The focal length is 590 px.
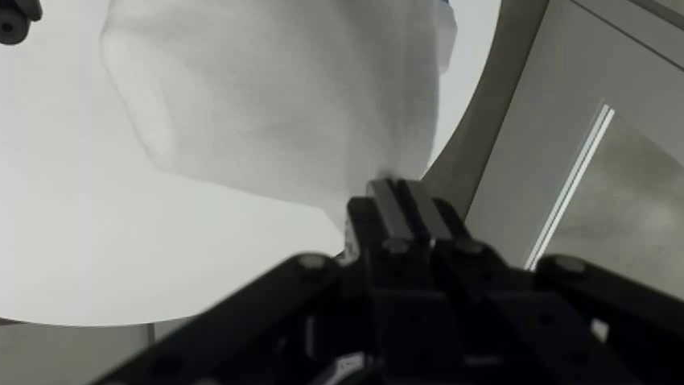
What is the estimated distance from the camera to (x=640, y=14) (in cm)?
131.5

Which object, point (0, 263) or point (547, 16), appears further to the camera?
point (547, 16)

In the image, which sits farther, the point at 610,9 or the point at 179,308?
the point at 610,9

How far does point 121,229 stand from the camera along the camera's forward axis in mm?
773

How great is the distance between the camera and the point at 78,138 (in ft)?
2.210

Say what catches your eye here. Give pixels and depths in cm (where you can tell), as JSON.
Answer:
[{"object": "table", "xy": [12, 187], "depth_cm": 68.9}, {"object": "towel", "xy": [286, 49]}]

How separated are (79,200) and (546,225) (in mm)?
1273

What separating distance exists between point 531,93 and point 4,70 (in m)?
1.417

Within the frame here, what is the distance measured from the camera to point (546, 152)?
164.4 cm

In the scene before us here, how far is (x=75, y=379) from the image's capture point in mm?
1832

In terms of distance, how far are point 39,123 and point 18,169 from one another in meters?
0.072

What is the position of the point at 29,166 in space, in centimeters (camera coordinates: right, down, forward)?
(-37.6, -3.1, 67.8)

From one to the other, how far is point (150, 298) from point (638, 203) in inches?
50.62

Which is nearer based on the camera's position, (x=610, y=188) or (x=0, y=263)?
(x=0, y=263)

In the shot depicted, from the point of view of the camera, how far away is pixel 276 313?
0.106 meters

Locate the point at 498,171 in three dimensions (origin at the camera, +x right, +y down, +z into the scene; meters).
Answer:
(0.477, -0.066, 1.872)

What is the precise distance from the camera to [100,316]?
86.2cm

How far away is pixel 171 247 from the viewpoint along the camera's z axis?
817 millimetres
